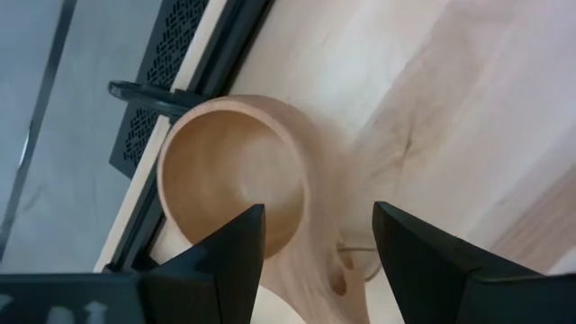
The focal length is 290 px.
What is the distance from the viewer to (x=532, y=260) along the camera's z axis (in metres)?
0.166

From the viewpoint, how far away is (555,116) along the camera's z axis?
0.154 m

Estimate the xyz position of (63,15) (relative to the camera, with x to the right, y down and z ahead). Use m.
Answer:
(-1.127, -0.741, 1.430)

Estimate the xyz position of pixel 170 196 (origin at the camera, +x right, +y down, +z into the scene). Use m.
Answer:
(-0.068, 0.018, 0.165)

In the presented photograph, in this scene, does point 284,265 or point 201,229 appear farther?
point 201,229

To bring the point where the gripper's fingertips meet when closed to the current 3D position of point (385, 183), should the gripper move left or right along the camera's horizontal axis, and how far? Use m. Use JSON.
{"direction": "right", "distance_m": 0.051}

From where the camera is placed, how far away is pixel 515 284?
0.153ft

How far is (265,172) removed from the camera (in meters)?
0.211

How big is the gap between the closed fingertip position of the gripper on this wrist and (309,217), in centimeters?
3.0

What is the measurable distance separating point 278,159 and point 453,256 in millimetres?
151

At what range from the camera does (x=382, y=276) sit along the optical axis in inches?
7.71

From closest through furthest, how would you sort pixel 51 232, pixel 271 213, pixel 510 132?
pixel 510 132 → pixel 271 213 → pixel 51 232

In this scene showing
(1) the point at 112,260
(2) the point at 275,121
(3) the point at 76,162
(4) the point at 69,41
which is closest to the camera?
(2) the point at 275,121

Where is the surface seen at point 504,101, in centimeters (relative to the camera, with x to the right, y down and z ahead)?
(11.8, -3.6, 16.0)

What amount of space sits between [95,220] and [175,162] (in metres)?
1.750

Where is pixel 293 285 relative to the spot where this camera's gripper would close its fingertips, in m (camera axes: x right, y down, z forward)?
(-0.009, 0.040, 0.034)

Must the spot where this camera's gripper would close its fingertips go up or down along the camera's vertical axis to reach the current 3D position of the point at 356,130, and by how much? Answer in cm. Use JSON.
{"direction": "up", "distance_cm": 4.2}

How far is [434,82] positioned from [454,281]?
0.460 ft

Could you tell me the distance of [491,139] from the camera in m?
0.164

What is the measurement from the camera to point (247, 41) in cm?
20.1

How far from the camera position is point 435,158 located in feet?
0.575

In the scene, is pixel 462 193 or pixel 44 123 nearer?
pixel 462 193

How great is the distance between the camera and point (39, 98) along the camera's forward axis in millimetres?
1576

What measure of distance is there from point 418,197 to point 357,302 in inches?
2.90

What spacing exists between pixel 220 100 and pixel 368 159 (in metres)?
0.099

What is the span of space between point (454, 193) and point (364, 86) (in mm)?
85

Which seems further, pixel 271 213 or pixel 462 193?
pixel 271 213
